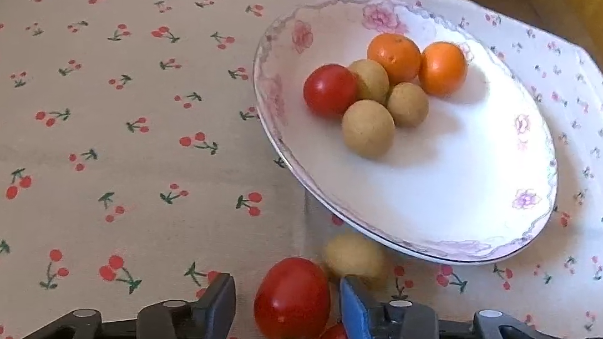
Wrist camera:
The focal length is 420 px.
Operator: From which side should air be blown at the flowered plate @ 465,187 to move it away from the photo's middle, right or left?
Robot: Left.
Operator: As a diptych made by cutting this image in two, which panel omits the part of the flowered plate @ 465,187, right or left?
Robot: Left.
